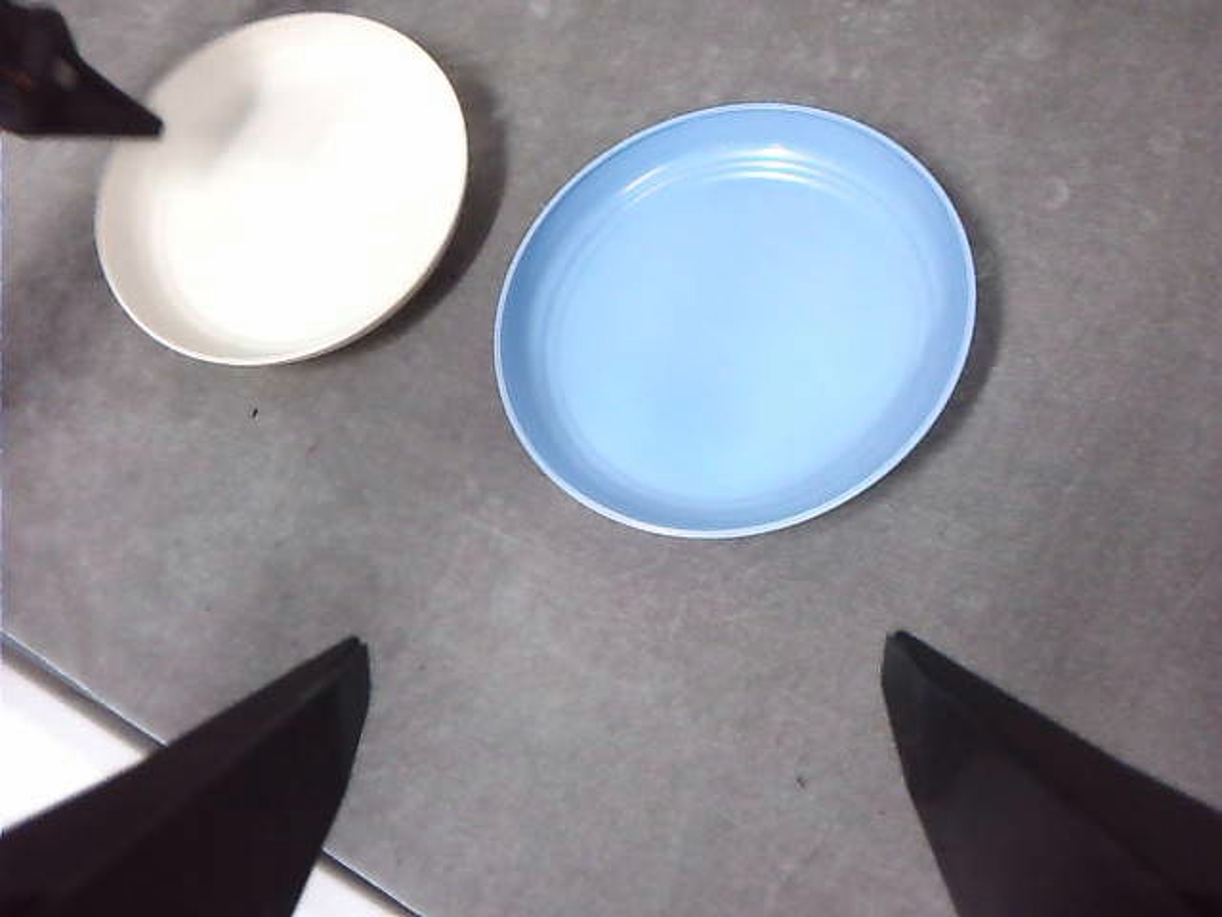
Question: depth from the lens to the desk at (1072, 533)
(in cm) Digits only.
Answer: 31.5

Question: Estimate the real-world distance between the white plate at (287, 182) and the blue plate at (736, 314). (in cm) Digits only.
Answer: 27.2

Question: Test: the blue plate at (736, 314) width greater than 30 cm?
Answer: Nope

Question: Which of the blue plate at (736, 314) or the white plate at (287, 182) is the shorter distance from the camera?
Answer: blue plate

